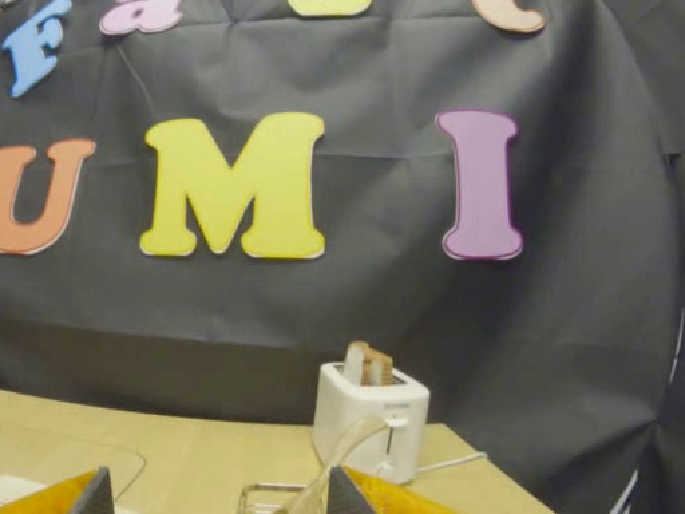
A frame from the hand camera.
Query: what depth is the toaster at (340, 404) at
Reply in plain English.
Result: It's roughly 0.567 m from the lens.
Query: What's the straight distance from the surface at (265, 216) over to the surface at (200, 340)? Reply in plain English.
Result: Looks like 0.287 m.
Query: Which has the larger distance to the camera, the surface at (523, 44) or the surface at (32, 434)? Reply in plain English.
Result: The surface at (523, 44) is deeper.
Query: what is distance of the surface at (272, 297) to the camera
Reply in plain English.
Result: Roughly 0.776 m from the viewpoint.
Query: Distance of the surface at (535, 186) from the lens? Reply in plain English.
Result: 0.783 m.
